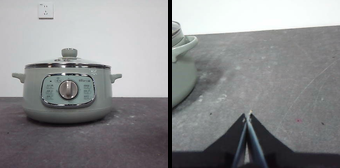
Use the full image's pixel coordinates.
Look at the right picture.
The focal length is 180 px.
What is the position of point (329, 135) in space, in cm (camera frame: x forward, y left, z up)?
(26.5, -10.7, -7.5)

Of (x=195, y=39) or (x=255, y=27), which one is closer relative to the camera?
(x=195, y=39)

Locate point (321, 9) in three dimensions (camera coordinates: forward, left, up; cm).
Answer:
(68.7, -25.0, 28.6)

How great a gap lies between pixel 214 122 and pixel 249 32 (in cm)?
53.4

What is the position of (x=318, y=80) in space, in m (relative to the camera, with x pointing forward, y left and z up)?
(0.387, -0.133, 0.007)

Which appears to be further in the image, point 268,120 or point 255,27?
point 255,27

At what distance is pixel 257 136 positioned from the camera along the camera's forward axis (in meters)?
0.093

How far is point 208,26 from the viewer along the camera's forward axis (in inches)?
31.16

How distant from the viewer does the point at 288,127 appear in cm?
28.4

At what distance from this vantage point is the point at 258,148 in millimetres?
85

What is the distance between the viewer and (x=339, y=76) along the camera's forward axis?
39.2 centimetres

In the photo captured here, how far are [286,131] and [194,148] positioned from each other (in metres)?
0.143

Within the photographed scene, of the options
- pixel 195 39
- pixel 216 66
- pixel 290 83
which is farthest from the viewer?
pixel 216 66

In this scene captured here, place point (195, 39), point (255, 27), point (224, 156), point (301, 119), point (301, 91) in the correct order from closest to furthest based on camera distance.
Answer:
point (224, 156), point (301, 119), point (195, 39), point (301, 91), point (255, 27)

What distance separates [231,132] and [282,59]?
0.424 metres

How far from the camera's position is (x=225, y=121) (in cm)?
30.6

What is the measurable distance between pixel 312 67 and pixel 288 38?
9.18 inches

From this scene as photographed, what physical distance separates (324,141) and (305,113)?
0.060 meters

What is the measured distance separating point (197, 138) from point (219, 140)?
0.216m

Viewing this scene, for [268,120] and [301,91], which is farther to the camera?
[301,91]

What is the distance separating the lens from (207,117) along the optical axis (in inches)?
12.60

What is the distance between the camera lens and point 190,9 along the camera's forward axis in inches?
30.00

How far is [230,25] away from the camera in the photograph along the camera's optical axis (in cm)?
77.4
